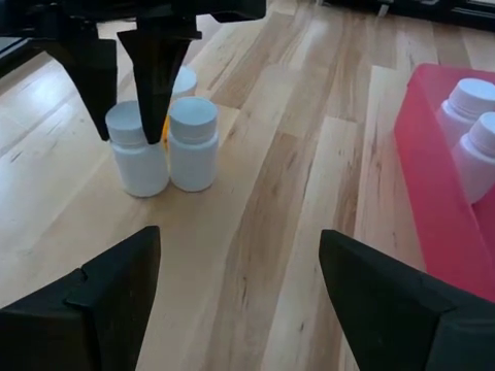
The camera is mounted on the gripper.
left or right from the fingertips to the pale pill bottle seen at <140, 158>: Left.
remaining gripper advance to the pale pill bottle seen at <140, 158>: 0.143 meters.
